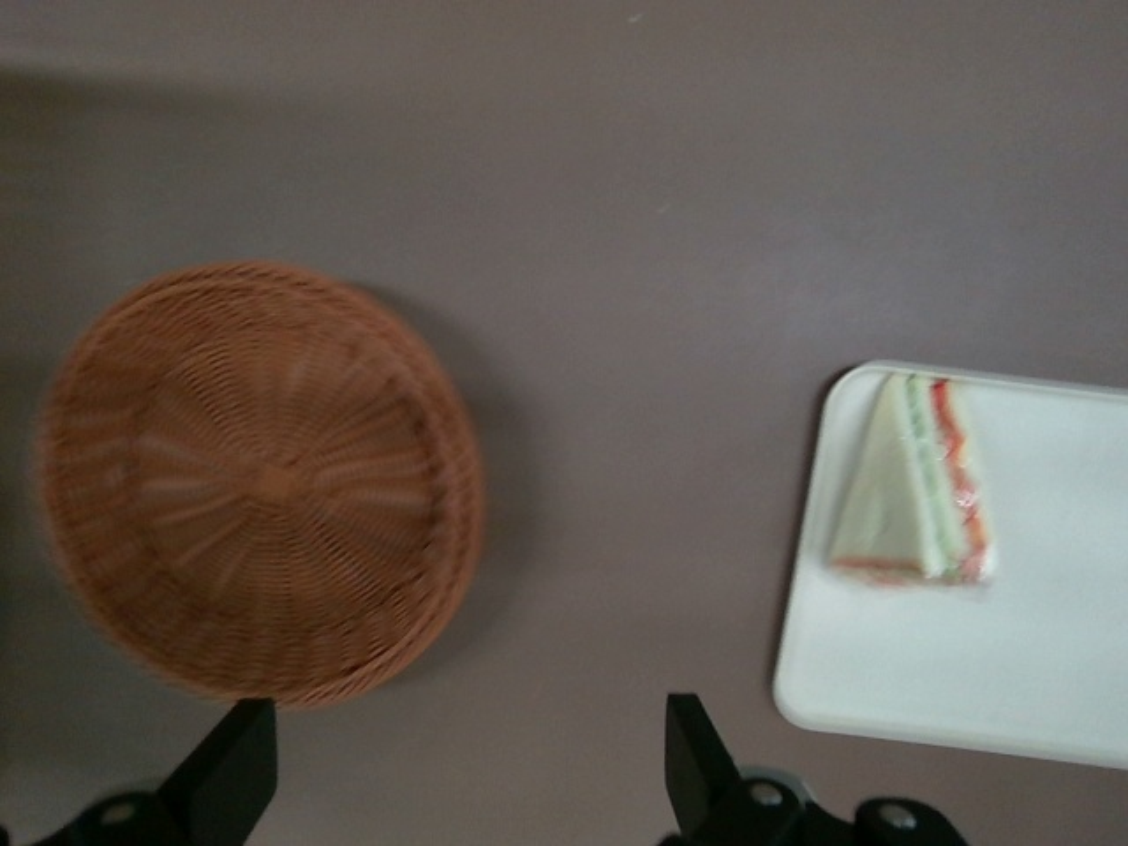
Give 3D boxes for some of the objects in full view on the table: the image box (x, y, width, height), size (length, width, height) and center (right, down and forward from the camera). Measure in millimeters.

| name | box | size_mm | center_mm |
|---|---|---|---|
| brown wicker basket | [39, 263, 446, 444] | [280, 278, 59] | [-193, 42, 459] |

